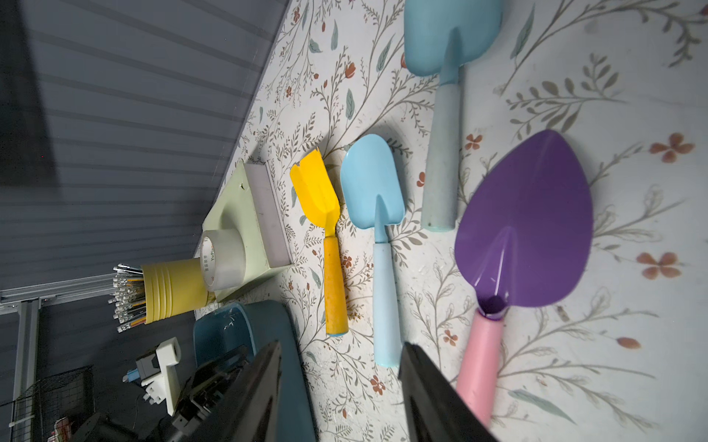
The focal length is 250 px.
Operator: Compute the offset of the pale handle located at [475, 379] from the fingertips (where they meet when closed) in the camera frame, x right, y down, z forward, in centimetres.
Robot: (9.0, 5.3, 7.4)
